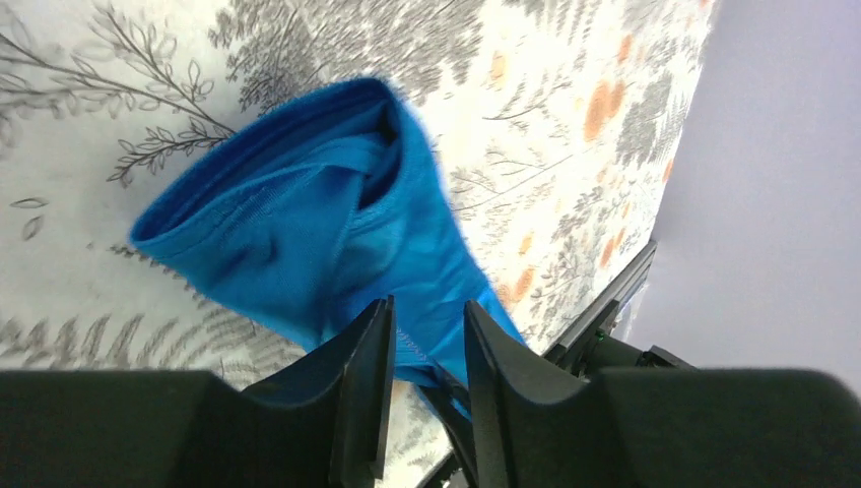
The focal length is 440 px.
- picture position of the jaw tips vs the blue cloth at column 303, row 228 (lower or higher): Lower
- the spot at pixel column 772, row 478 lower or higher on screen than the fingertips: Lower
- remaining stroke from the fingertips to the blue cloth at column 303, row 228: 1 centimeter
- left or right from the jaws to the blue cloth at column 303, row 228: Left
